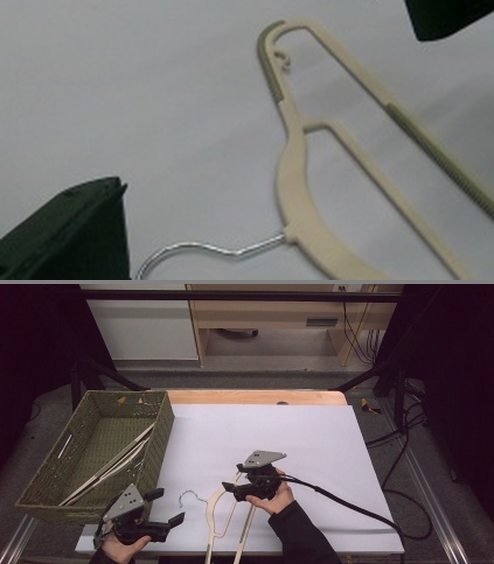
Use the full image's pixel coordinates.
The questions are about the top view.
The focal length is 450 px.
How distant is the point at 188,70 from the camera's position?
13.09 inches

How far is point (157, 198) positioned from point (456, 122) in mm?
210

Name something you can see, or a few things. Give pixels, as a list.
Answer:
- hanger [322,223]

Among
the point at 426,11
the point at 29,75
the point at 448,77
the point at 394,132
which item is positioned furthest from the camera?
the point at 448,77

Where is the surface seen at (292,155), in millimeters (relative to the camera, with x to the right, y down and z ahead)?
(28, 9, 268)

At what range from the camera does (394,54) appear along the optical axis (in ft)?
1.221

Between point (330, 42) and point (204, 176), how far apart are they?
0.610ft

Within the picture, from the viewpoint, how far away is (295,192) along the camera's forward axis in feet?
0.806

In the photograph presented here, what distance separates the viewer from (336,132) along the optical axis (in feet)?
0.943

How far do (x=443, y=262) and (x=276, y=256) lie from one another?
86 mm

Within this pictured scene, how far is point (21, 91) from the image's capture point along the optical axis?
0.988ft

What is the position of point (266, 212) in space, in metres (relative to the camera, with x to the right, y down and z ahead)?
(0.011, 0.039, 0.237)

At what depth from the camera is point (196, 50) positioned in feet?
1.162

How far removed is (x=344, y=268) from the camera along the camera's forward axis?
21.1cm

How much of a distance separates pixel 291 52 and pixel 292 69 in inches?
0.96

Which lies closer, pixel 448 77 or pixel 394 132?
pixel 394 132

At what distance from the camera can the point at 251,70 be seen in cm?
33.7

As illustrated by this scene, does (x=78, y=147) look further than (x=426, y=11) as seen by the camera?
Yes
